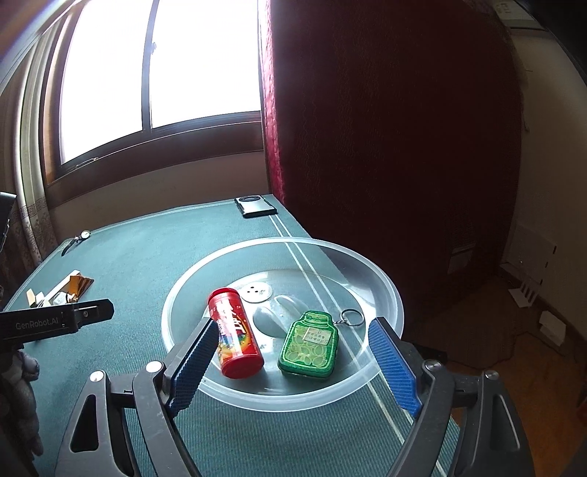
the green tin at <310, 345> real width (millimeters) ... 42
the green tin at <310, 345> to the red canister at <235, 332> straight line (millimeters) ... 61
